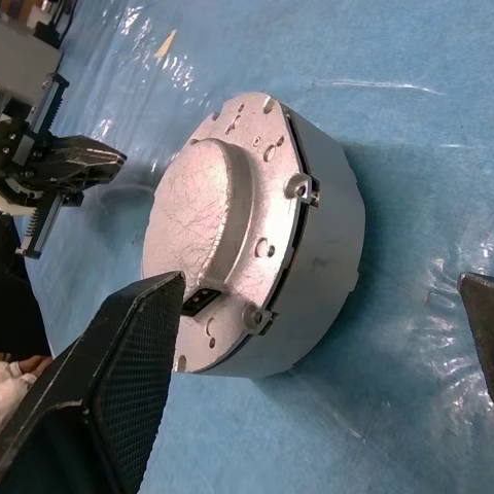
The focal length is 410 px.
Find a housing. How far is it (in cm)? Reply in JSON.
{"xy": [328, 258], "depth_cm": 11.3}
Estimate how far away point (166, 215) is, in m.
0.142
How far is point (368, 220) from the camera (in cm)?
13.9
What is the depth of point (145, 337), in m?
0.076
